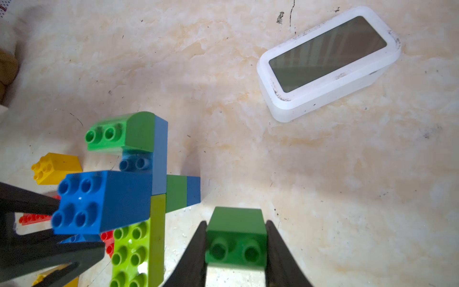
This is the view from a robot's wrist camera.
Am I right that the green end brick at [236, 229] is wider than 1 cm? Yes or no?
Yes

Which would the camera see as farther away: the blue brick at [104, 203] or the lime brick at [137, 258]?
The lime brick

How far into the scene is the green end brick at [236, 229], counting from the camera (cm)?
8.4 cm

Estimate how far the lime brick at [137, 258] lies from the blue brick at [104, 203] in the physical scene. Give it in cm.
5.5 cm

